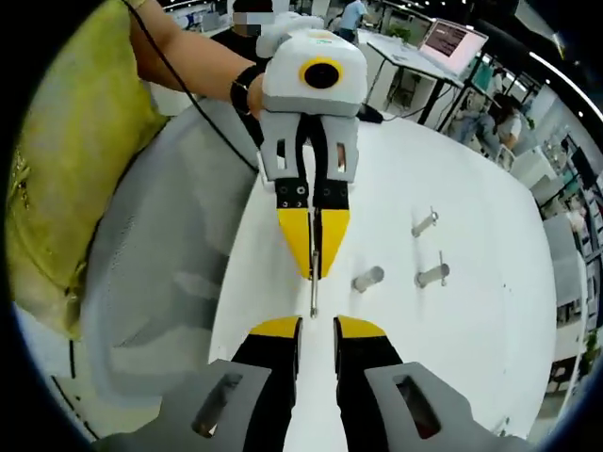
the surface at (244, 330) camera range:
9.0 inches.
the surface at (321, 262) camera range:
5.2 inches.
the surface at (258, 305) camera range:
9.7 inches.
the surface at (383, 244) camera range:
12.1 inches.
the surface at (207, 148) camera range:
9.8 inches.
